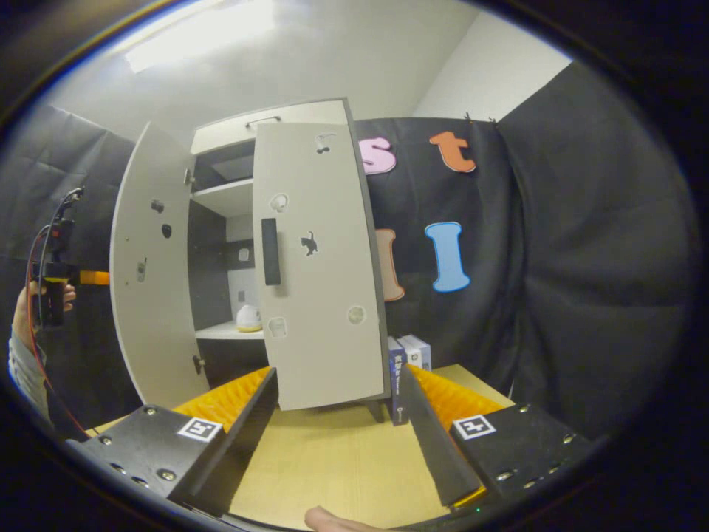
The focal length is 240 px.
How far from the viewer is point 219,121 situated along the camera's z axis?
22.26 inches

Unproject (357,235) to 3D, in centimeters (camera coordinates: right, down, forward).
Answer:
(0.7, -8.0, 54.4)

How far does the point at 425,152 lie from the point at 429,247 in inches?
20.81

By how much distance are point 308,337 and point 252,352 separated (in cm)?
46.0

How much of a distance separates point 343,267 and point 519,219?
969mm

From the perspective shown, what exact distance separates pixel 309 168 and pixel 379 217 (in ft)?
1.604

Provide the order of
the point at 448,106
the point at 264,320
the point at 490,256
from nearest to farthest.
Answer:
1. the point at 264,320
2. the point at 490,256
3. the point at 448,106

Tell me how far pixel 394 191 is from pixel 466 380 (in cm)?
92.4

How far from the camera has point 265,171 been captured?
477 millimetres

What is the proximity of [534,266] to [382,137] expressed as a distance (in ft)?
3.313

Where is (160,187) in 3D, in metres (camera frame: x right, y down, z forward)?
(-0.479, -0.230, 0.415)

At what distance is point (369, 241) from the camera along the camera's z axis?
0.553 meters

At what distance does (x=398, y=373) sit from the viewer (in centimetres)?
55.0

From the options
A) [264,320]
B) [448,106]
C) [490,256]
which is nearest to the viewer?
[264,320]

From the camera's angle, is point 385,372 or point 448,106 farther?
point 448,106

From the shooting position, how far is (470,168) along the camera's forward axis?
3.131 ft

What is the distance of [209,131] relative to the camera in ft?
1.843

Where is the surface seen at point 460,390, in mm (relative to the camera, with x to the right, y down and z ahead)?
(58, 75, 102)

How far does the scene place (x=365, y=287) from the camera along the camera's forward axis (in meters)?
0.534

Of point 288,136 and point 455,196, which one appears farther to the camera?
point 455,196

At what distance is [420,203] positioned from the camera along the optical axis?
0.960 metres

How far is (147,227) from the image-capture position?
378 mm

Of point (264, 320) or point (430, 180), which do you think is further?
point (430, 180)
